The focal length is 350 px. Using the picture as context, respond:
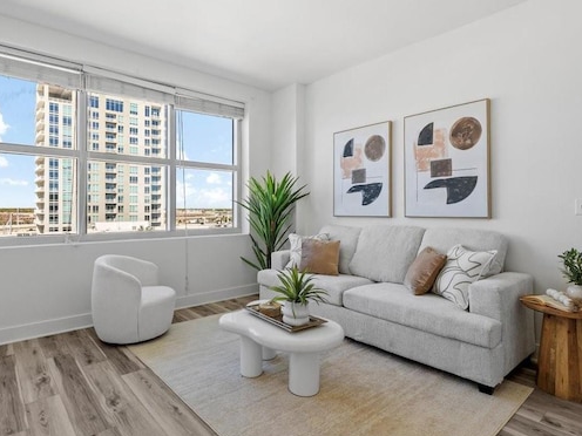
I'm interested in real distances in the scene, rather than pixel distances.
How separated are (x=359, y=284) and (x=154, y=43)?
3.03 meters

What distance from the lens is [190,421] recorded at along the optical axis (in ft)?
6.14

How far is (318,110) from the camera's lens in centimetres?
442

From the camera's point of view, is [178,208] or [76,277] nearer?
[76,277]

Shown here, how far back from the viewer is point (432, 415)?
1.98 meters

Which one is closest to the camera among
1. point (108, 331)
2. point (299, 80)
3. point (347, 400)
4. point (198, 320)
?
point (347, 400)

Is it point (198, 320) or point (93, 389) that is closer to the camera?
point (93, 389)

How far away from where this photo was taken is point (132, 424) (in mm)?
1821

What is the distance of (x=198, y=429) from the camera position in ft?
5.93

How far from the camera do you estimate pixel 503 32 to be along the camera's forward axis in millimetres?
2884

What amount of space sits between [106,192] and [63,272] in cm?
88

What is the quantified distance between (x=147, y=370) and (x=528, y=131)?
10.9 ft

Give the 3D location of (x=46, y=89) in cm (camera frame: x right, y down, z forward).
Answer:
(-229, -120, 316)

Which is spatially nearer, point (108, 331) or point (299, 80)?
point (108, 331)

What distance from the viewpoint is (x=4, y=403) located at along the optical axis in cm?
198

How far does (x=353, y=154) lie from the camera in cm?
397

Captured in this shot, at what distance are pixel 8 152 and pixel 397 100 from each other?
367 centimetres

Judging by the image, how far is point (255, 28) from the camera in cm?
313

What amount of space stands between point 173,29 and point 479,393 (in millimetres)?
3674

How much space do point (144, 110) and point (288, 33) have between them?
177cm

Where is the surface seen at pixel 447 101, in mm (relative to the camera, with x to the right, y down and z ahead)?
(1411, -1058, 3237)

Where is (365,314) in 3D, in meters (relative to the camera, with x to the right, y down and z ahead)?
(0.58, 0.76, 2.82)

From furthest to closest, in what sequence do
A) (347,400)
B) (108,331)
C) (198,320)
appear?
(198,320), (108,331), (347,400)
